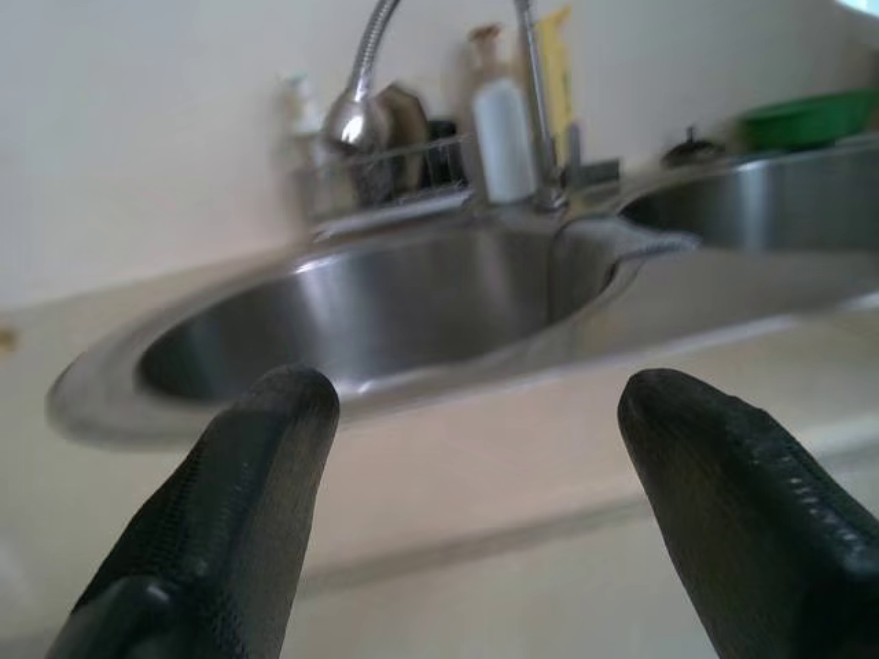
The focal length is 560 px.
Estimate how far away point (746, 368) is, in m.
0.190
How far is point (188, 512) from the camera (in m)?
0.060
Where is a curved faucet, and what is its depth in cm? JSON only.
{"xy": [359, 124], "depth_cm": 41.6}
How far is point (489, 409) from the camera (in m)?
0.201
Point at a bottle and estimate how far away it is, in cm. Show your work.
Position in the image: (499, 99)
Edges: (486, 27), (515, 200)
Size in pixels = √((515 − 486)² + (200 − 27)²) = 175 px
True size ≈ 18.7 cm
Depth = focal length × true size / size in pixels = 560 × 18.7 / 175 = 59.8 cm
